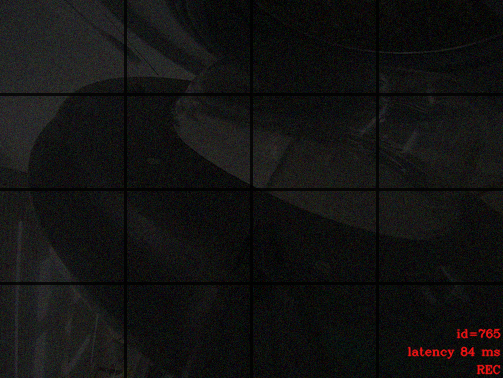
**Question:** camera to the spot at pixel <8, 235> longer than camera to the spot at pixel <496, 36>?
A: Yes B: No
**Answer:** A

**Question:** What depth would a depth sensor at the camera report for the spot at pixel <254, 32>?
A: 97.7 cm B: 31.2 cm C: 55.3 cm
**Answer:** B

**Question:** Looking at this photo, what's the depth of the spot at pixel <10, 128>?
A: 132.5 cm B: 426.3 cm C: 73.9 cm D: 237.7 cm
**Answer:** A

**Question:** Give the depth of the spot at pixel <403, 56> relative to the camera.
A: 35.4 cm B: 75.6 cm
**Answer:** A

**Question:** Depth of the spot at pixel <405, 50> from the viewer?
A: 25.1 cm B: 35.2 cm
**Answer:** B

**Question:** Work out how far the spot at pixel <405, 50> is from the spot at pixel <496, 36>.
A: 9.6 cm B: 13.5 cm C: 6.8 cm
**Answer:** A

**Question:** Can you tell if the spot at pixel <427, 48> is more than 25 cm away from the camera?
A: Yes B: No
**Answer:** A

